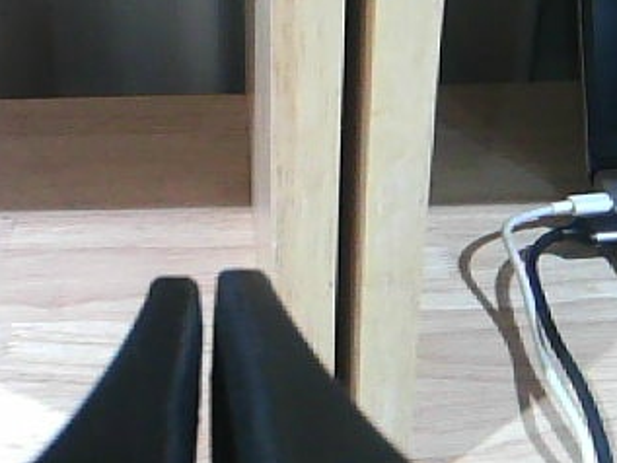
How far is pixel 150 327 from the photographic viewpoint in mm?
101

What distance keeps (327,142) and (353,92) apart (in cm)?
1.6

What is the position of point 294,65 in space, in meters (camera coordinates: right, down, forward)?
(-0.003, -0.040, 0.230)

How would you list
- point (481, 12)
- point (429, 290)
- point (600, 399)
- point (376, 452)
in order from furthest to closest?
1. point (481, 12)
2. point (429, 290)
3. point (600, 399)
4. point (376, 452)

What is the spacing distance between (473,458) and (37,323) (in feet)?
0.55

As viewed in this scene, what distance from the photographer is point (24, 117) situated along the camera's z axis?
0.53m

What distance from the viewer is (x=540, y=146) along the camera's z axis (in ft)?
1.70

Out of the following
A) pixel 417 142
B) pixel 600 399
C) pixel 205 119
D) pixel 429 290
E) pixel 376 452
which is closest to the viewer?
pixel 376 452

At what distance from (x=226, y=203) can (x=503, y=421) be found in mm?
167

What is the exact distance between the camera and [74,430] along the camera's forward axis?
0.08 metres

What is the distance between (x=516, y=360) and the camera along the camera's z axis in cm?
37.4

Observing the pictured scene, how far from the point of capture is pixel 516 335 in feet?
1.27

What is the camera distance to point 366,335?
0.28 meters

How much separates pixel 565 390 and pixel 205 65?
0.35 m

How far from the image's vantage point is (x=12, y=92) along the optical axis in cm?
61.2

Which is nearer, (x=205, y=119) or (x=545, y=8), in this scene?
(x=205, y=119)

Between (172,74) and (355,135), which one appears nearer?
(355,135)

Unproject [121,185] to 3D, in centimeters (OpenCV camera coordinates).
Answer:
(-9.1, -2.2, 46.6)

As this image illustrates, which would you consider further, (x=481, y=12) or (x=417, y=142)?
(x=481, y=12)

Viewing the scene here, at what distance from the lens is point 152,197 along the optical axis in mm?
458

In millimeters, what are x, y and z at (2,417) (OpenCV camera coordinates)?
(-105, 64, 336)

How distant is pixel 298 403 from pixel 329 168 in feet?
0.53

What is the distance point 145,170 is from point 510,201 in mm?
178
